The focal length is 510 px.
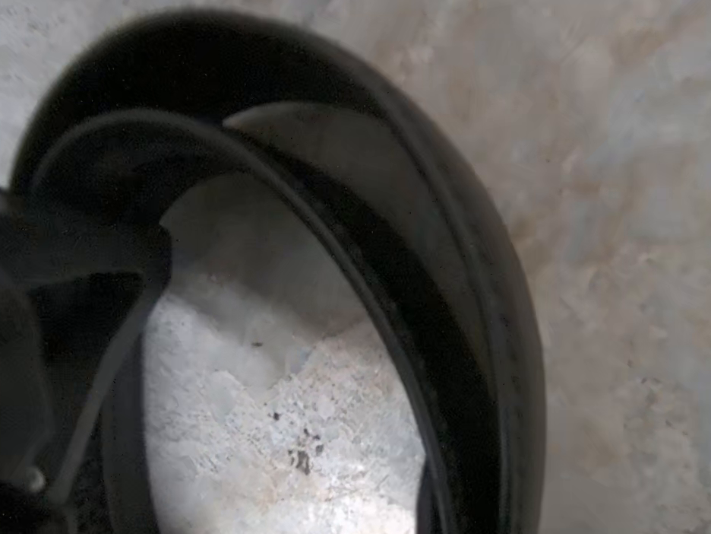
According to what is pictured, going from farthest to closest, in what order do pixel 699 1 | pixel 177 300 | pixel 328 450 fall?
pixel 177 300 → pixel 328 450 → pixel 699 1

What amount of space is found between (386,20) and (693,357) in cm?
9.5

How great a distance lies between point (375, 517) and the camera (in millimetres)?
123

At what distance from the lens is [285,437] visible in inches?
5.33

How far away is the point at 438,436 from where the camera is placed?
83mm

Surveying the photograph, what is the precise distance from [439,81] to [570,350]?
62 millimetres

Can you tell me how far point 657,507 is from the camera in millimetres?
94

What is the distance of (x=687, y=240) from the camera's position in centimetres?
9.4

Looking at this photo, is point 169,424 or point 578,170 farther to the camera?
point 169,424

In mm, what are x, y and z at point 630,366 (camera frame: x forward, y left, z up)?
(97, -57, -19)

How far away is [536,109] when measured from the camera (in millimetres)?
108

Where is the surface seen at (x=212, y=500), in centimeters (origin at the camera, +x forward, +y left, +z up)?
(14.7, 4.1, -6.4)

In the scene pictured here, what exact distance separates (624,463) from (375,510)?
0.061 metres

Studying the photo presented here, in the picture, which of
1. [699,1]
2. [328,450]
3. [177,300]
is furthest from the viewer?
[177,300]

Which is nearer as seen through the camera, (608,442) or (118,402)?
(608,442)

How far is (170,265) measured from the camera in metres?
0.152

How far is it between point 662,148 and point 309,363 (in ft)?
0.300

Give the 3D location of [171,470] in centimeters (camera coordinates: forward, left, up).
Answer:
(15.4, 5.4, -5.8)

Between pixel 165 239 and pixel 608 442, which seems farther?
pixel 165 239

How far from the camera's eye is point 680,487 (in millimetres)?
92

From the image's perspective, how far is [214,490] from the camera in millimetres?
147

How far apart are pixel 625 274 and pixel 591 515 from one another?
49 millimetres

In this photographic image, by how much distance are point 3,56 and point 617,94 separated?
0.592ft
